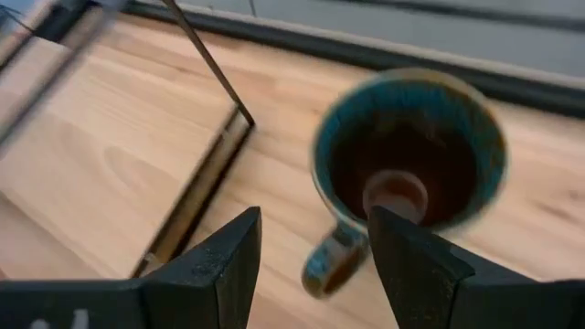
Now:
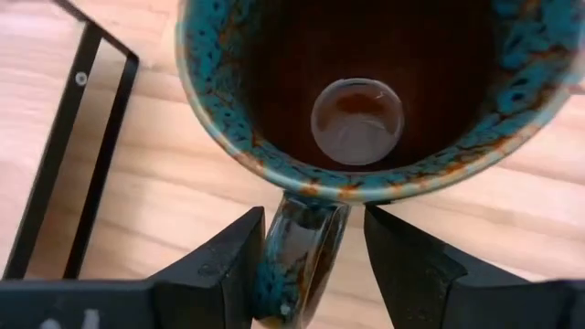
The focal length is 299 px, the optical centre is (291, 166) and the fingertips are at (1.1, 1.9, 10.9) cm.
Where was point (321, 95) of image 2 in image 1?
[372, 177]
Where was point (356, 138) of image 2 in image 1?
[396, 209]
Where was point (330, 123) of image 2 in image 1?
[378, 198]
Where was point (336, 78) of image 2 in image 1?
[384, 167]
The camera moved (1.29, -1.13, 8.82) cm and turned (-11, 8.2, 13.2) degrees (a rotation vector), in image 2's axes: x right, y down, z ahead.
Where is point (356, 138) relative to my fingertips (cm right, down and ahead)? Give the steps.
In image 1: (396, 209)
Lens distortion: small
Without the rotation = (396, 209) rotated by (11, -8.2, -13.2) degrees = (350, 132)
Disparity in x = 350 - 356 = -6 px, too small to triangulate
Estimated depth ≈ 15.0 cm
Right of the camera = (x - centre x) * depth / focal length = (356 - 291) * 15.0 / 299 = 3.3 cm
Down from the camera = (y - centre y) * depth / focal length = (138 - 166) * 15.0 / 299 = -1.4 cm
From the fingertips = (right, down, depth) - fingertips = (3.3, -1.4, 15.0) - (1.1, 1.9, 10.9) = (2.2, -3.3, 4.1) cm
Between the fingers? no
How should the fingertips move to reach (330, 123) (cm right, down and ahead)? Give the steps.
In image 1: (378, 198)
Lens distortion: small
Without the rotation = (378, 198) rotated by (11, -8.2, -13.2) degrees = (332, 125)
Disparity in x = 332 - 330 = 2 px, too small to triangulate
Estimated depth ≈ 15.3 cm
Right of the camera = (x - centre x) * depth / focal length = (330 - 291) * 15.3 / 299 = 2.0 cm
Down from the camera = (y - centre y) * depth / focal length = (123 - 166) * 15.3 / 299 = -2.2 cm
From the fingertips = (right, down, depth) - fingertips = (2.0, -2.2, 15.3) - (1.1, 1.9, 10.9) = (0.9, -4.1, 4.4) cm
Between the fingers? no
